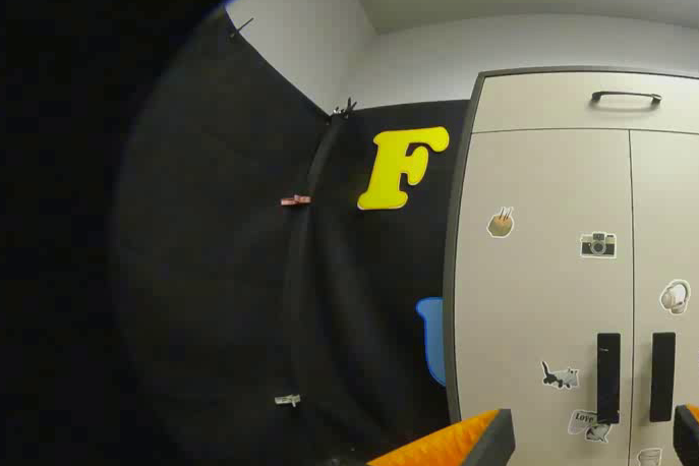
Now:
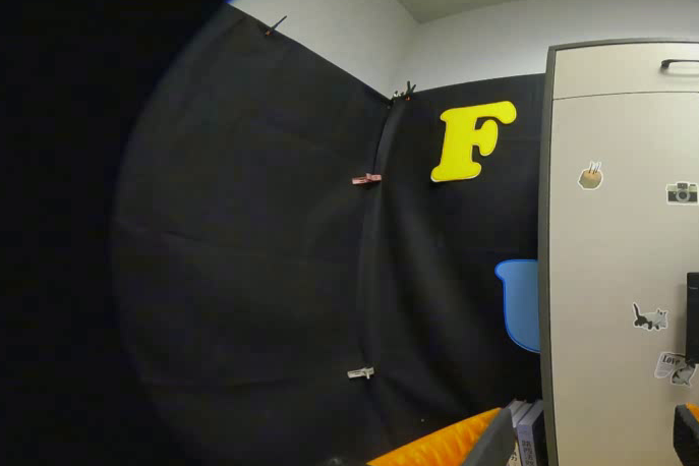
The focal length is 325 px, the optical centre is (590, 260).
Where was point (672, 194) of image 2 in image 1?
[586, 246]
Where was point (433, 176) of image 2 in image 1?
[360, 203]
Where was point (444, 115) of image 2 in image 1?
[377, 138]
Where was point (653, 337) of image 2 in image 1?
[564, 395]
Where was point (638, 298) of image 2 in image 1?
[547, 356]
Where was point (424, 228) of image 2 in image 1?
[348, 257]
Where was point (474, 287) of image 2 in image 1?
[396, 323]
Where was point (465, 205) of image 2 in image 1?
[390, 236]
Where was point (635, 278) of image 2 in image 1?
[544, 334]
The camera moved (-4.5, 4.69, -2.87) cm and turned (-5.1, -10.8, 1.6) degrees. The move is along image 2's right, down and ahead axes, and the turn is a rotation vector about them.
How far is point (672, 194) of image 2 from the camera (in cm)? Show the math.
Same point in image 1: (586, 246)
Lens distortion: too large to triangulate
Estimated depth ~ 46.9 cm
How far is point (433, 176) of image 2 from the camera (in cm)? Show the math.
Same point in image 1: (360, 203)
Lens distortion: too large to triangulate
Estimated depth ~ 93.2 cm
